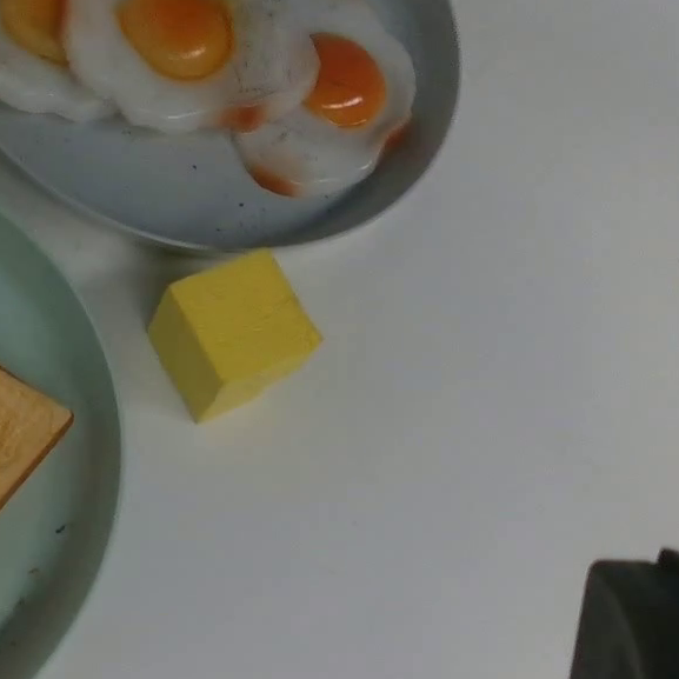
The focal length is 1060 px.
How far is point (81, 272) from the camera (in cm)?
33.7
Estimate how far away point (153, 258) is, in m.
0.34
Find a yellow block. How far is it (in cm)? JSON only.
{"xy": [234, 332], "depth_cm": 30.4}
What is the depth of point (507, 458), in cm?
35.4
